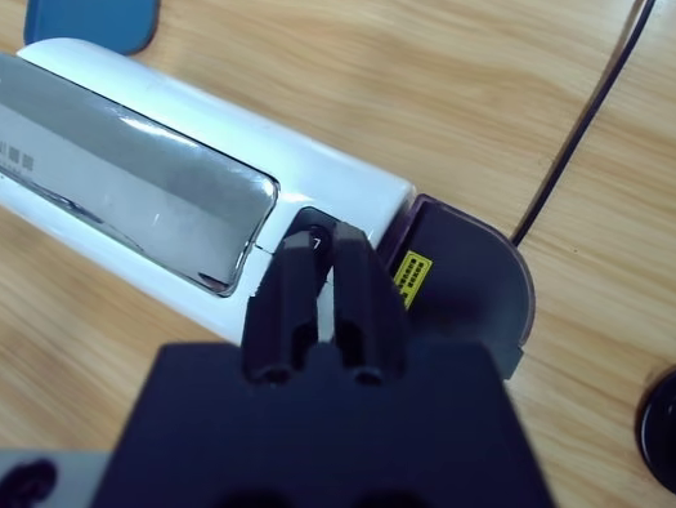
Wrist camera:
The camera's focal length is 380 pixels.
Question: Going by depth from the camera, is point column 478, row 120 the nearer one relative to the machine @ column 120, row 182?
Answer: no

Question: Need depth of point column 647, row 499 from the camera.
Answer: 30.9 cm

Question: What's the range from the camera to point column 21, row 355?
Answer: 41.3 cm

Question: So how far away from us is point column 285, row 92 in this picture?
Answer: 37.4 cm

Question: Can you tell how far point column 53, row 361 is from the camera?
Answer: 40.6 cm

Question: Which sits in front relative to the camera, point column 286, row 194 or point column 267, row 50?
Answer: point column 286, row 194

